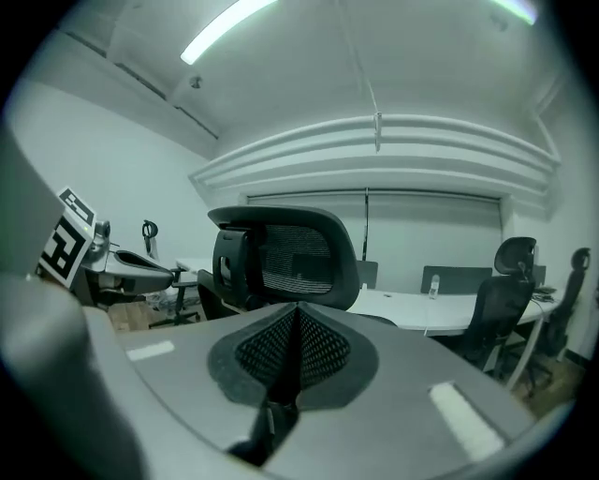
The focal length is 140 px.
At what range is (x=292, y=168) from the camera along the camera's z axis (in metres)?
1.530

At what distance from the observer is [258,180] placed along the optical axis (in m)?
1.805

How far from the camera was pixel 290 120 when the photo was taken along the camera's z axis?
163.6 centimetres

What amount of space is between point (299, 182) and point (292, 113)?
110.0 cm

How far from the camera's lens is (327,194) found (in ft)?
5.284

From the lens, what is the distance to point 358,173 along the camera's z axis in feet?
4.309

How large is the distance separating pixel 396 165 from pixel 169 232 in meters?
2.852

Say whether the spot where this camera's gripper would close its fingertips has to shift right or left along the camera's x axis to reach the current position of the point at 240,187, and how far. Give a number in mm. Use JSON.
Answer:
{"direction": "left", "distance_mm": 892}

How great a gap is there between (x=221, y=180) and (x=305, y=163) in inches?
54.67

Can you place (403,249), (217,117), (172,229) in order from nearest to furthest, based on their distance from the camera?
(403,249), (172,229), (217,117)

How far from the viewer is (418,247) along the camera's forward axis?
1.157m

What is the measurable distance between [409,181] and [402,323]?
125.3 centimetres

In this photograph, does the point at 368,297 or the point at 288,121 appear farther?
the point at 288,121

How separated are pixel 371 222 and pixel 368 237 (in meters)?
0.161

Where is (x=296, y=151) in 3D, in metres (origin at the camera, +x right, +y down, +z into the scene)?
(-0.039, -0.811, 1.226)

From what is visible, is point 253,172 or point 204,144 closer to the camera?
point 253,172

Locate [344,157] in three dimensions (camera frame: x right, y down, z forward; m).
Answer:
(0.433, -0.766, 1.239)

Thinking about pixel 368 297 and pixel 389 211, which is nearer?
pixel 368 297

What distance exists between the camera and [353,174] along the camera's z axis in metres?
1.337

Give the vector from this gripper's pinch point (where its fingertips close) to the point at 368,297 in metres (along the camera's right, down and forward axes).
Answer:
(0.487, 0.377, 0.792)

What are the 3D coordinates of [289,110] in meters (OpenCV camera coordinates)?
(-0.153, -1.824, 1.636)

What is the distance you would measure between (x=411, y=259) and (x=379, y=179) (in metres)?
0.847

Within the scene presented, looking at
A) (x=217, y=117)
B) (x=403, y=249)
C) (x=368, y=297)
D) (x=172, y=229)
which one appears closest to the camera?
(x=368, y=297)

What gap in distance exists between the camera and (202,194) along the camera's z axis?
201.0 centimetres

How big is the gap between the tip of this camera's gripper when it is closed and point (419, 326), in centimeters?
78.7

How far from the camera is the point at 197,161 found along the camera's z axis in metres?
1.881

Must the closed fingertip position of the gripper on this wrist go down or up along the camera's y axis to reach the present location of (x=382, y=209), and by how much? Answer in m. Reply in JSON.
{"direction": "up", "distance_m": 0.339}
